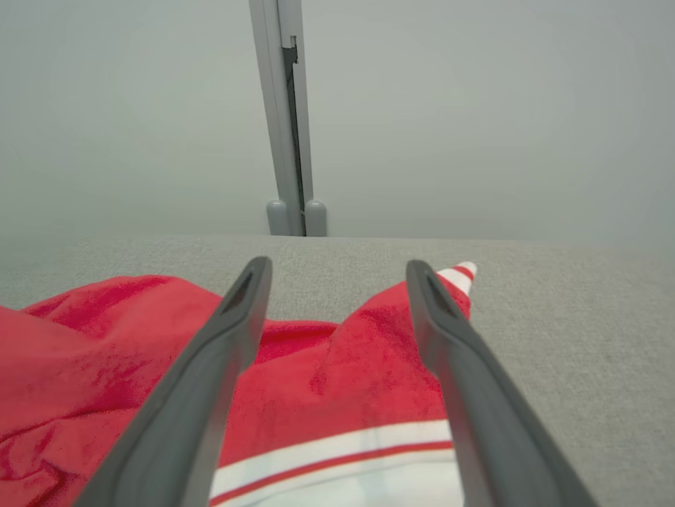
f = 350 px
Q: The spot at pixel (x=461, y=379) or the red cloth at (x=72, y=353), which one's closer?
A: The spot at pixel (x=461, y=379) is nearer the lens.
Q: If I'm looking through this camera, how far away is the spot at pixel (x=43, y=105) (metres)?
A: Roughly 0.54m from the viewpoint.
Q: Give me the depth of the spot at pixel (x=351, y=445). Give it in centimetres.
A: 15cm from the camera.
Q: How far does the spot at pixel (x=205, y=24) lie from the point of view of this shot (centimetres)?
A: 45cm, roughly.
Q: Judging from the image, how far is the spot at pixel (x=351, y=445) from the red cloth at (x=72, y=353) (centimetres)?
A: ~14cm
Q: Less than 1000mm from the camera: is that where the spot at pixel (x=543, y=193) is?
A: Yes.
